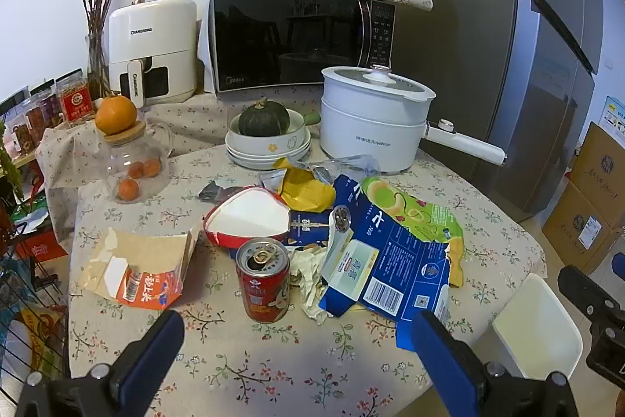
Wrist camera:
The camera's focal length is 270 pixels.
Measured horizontally, which is nearer the right border of the photo: the air fryer or the red-rimmed white wrapper @ (249, 219)?

the red-rimmed white wrapper

A person stands across from the camera looking straight at it. To that person, is the yellow wrapper @ (306, 186) on the left or right side of the air fryer?

left

Pushing it away from the image centre, which direction does the torn orange carton @ (141, 268) go: left or right?

left

